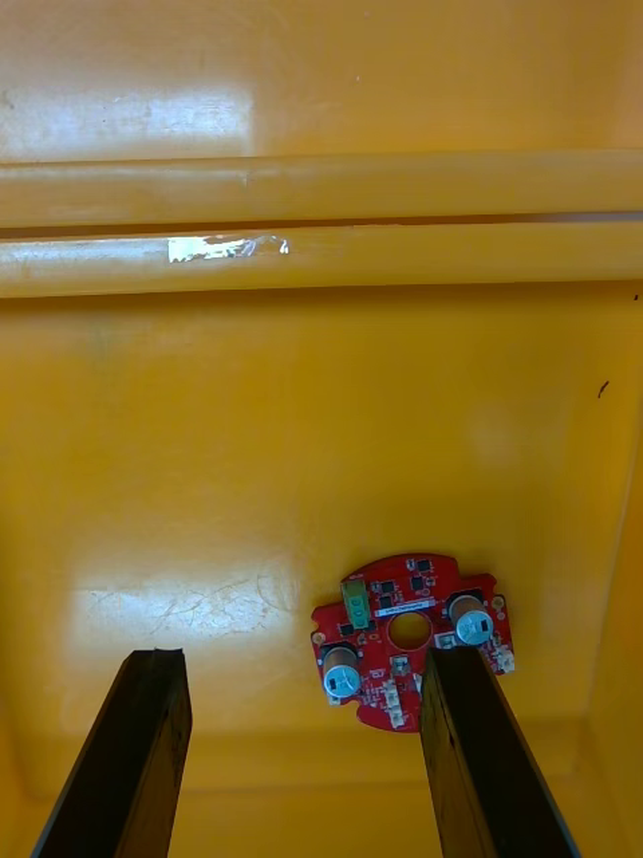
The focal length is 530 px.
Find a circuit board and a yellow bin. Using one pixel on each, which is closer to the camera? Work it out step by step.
Circuit board: pixel (389, 684), depth ≈ 24.7 cm
Yellow bin: pixel (240, 317), depth ≈ 20.5 cm
Compare the depths: 20.5 < 24.7
Closer: yellow bin
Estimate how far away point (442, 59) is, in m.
0.179
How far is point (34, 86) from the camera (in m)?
0.180
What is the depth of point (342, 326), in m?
0.207
